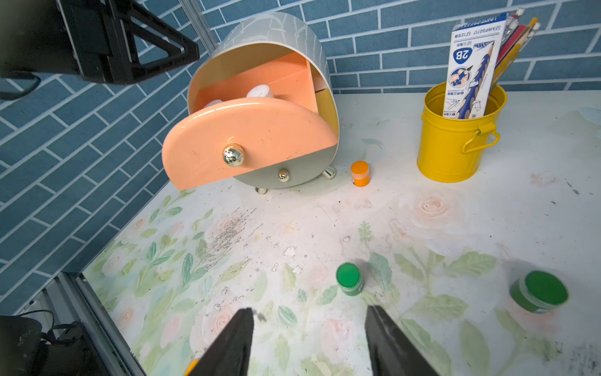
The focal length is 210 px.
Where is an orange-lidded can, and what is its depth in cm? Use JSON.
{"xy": [360, 169], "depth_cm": 38.6}
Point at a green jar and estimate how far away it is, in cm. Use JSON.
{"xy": [539, 293], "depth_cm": 21.5}
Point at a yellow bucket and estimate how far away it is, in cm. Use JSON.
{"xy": [454, 144], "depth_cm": 30.1}
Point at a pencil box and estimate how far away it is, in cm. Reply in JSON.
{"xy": [476, 37], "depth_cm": 24.2}
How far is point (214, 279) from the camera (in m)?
0.386
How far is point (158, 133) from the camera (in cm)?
65.9
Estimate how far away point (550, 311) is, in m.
0.230
